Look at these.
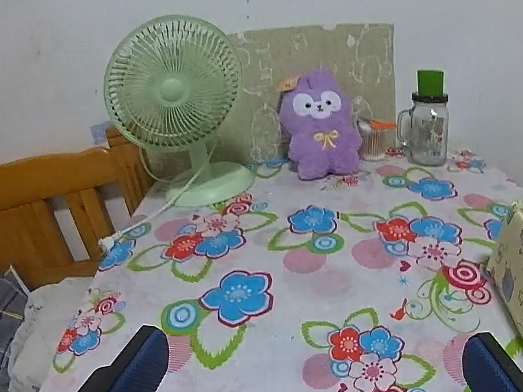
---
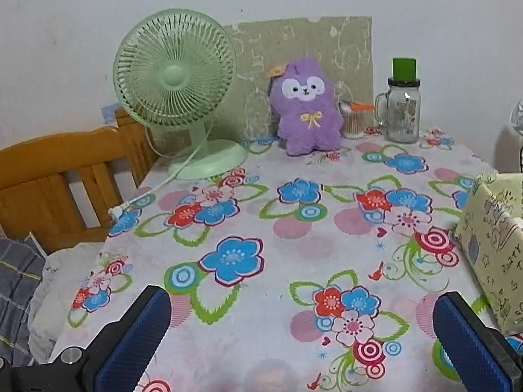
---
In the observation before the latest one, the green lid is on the right.
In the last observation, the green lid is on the right.
